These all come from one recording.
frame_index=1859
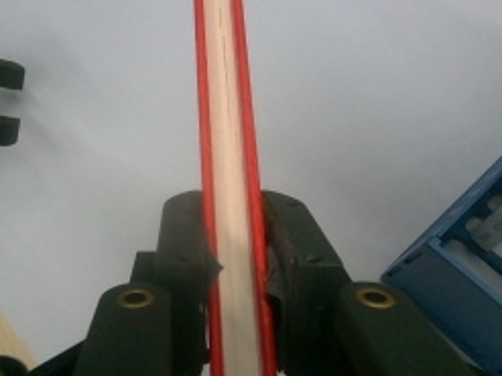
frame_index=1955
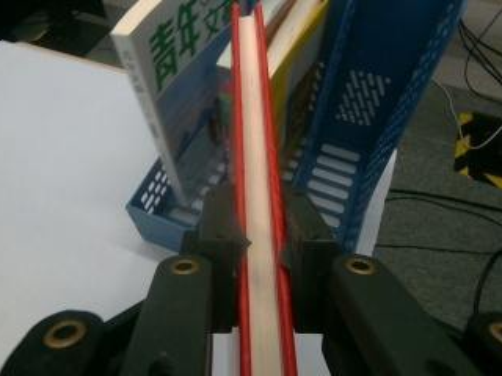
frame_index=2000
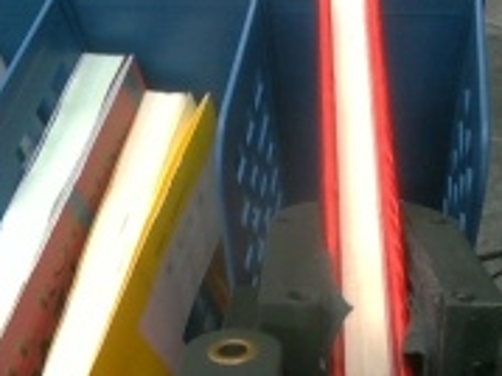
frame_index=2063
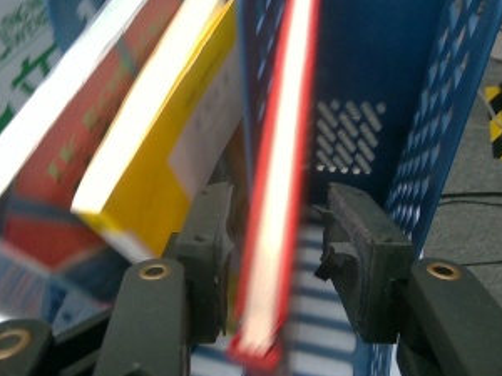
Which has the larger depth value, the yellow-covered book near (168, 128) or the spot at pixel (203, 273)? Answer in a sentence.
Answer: The yellow-covered book near (168, 128) is more distant.
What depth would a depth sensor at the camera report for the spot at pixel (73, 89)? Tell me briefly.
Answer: 14.1 cm or so.
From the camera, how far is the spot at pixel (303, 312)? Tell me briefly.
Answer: Maybe 31.9 cm.
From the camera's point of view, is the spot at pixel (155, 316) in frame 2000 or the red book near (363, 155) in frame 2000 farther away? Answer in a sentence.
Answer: The spot at pixel (155, 316) in frame 2000 is more distant.
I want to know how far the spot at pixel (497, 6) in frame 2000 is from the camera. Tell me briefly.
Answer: 150.4 cm.
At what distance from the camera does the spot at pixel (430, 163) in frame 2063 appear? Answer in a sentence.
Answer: I'd estimate 17.1 cm.
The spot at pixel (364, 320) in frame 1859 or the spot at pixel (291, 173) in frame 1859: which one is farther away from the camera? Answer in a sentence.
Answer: The farther one is the spot at pixel (291, 173) in frame 1859.
